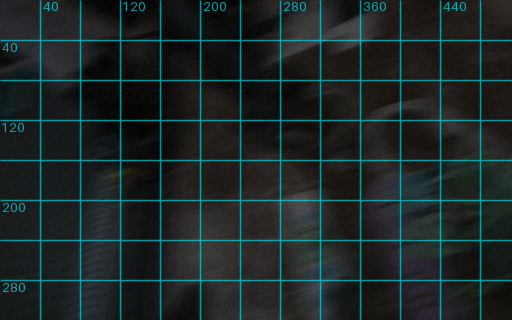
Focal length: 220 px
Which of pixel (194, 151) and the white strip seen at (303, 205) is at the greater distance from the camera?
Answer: pixel (194, 151)
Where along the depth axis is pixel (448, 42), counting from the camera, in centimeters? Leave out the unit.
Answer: 42.9
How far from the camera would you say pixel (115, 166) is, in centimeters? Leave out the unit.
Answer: 39.2
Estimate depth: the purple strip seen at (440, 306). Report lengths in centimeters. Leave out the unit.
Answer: 21.9
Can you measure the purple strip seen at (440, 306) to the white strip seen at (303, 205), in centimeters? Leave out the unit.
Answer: 18.1
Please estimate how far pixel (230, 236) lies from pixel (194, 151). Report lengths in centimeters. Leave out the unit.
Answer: 16.5
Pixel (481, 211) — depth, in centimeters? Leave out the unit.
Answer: 22.9
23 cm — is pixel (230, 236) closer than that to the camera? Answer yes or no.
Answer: No
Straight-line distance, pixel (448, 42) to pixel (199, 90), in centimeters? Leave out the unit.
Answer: 52.6
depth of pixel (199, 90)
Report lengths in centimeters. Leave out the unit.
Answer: 47.2
